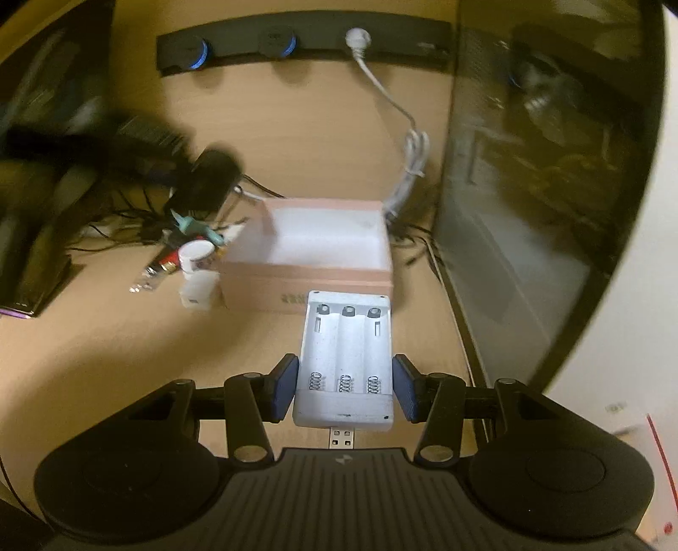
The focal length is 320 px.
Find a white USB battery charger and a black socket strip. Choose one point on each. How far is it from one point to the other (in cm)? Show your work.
White USB battery charger: at (345, 360), depth ≈ 12.7 cm
Black socket strip: at (297, 43), depth ≈ 36.6 cm
Gap across the image ≈ 40.3 cm
Depth gap = 36.6 - 12.7 = 23.9 cm
Total distance = sqrt(gap across the image^2 + depth gap^2) = sqrt(40.3^2 + 23.9^2) = 46.9 cm
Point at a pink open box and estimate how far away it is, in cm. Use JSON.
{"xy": [314, 254], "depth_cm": 47.4}
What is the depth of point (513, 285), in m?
0.233
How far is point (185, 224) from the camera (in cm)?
44.4
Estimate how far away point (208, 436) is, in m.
0.244
